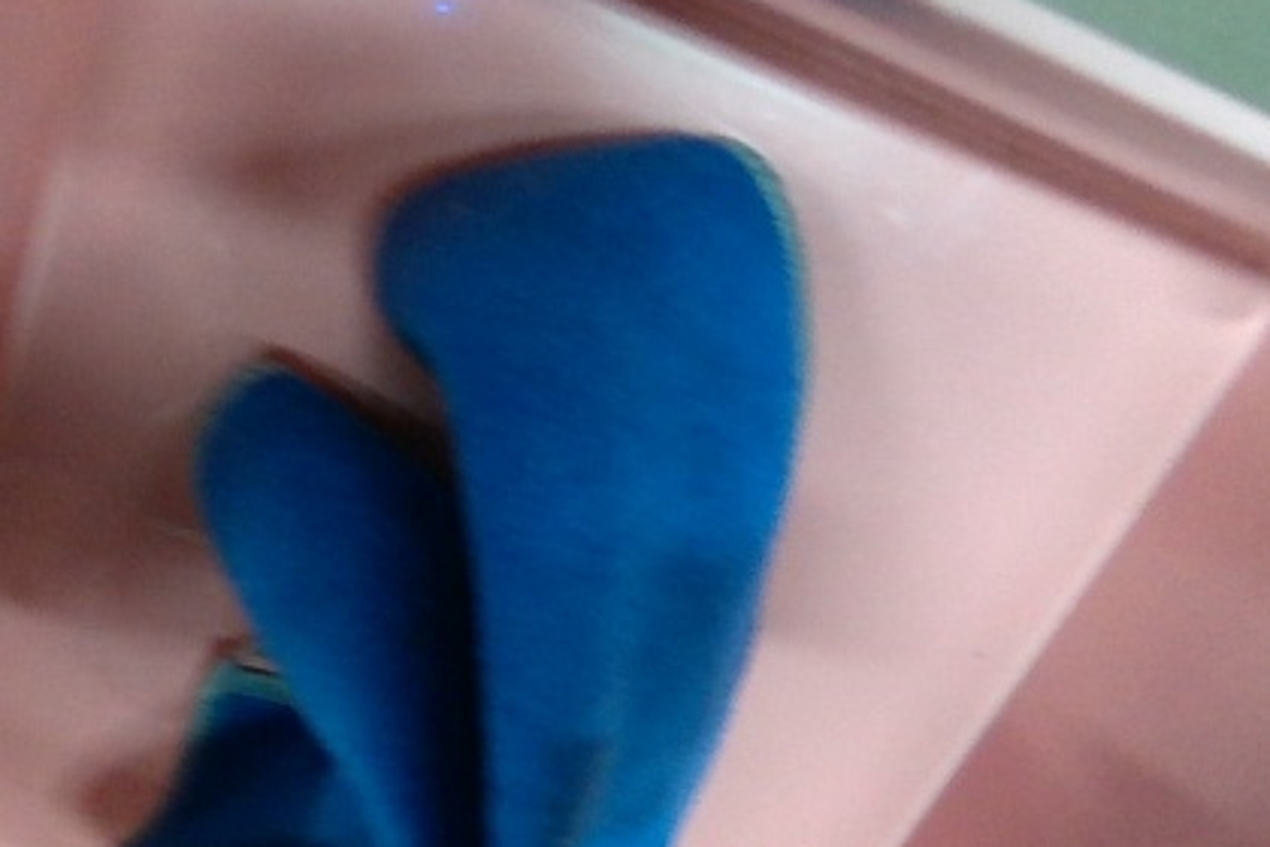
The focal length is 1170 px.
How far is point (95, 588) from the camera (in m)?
0.239
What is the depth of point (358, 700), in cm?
17.3
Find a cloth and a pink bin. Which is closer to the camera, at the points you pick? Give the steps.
Cloth: at (545, 573), depth ≈ 16.8 cm
Pink bin: at (1029, 482), depth ≈ 23.2 cm
Depths: 16.8 < 23.2
Closer: cloth
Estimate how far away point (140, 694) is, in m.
0.249
